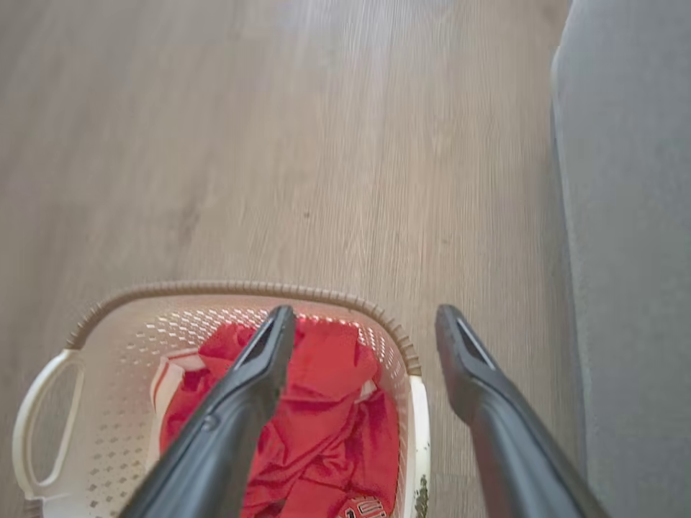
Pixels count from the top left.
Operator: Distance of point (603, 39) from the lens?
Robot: 24.6cm
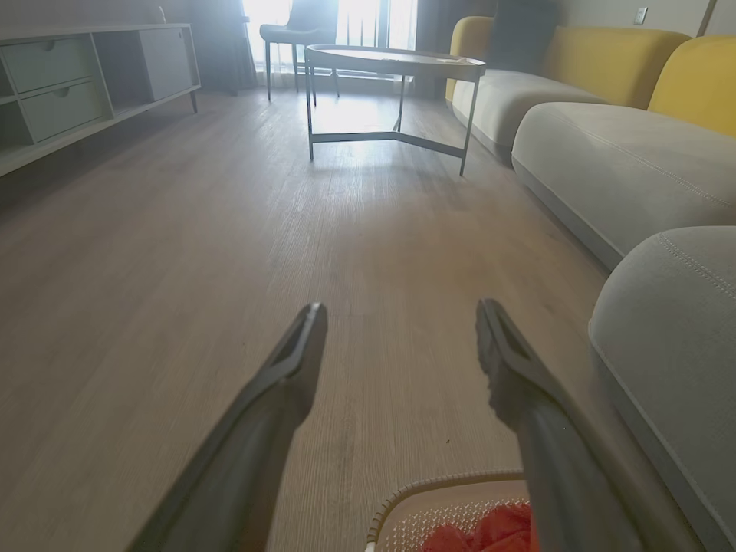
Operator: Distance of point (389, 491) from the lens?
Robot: 55.5cm
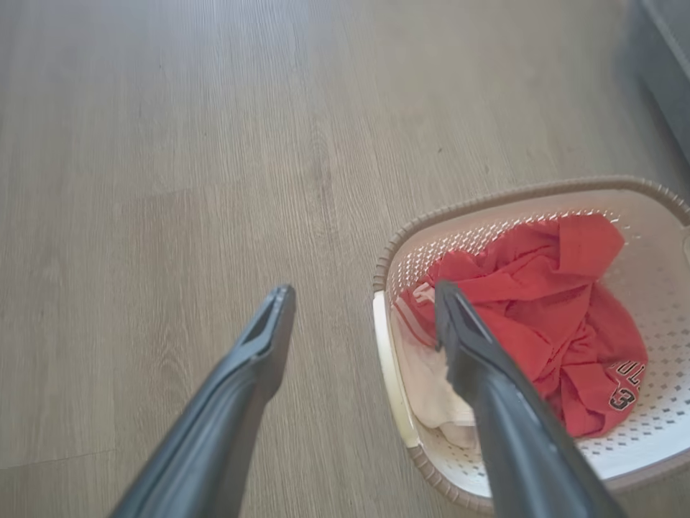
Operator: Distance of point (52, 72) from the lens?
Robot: 58.5cm
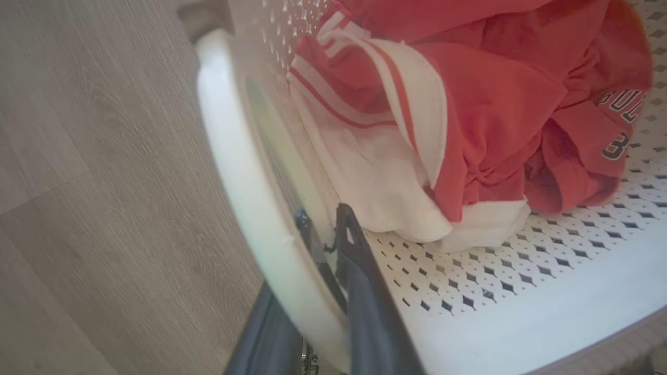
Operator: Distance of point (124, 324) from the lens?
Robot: 44.0cm
